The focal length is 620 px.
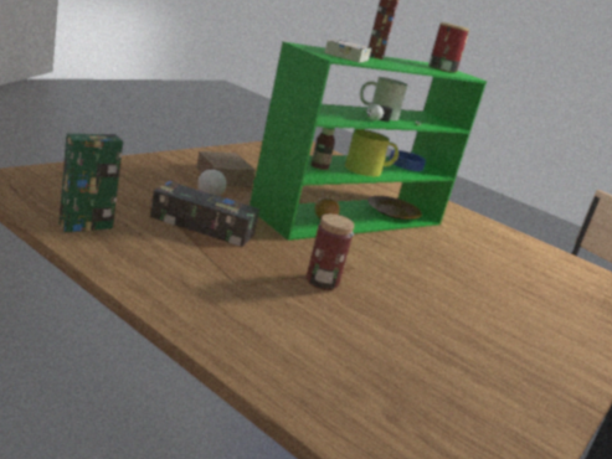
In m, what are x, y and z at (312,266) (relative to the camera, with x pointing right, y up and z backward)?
(0.012, -0.069, -1.191)

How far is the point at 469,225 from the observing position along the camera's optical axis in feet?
5.693

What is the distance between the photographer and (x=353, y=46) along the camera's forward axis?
1294 millimetres

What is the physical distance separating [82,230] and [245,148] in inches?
31.65

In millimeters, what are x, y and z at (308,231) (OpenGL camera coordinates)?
(6, -4, -1428)

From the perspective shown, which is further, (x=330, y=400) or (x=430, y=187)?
(x=430, y=187)

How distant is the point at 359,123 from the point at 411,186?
1.417ft

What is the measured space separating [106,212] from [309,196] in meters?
0.597

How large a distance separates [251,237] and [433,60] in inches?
24.66

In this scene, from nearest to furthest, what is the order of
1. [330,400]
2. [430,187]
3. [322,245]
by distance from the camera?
[330,400], [322,245], [430,187]

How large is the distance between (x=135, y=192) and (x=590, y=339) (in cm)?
102.8

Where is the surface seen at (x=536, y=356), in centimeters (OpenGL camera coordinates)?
(42.6, -23.4, -114.8)

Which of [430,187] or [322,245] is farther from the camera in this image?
[430,187]

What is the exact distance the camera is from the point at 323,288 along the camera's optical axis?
3.909 feet

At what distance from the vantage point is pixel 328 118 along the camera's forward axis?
4.407ft

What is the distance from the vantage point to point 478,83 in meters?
1.536

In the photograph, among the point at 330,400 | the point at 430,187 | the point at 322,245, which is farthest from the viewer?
the point at 430,187

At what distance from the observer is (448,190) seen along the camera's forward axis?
64.48 inches

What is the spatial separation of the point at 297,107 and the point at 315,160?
16.3 centimetres

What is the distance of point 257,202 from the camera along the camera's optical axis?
1455 millimetres

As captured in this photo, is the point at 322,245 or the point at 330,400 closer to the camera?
the point at 330,400

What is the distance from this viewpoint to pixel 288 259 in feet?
4.218

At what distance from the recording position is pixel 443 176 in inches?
63.51
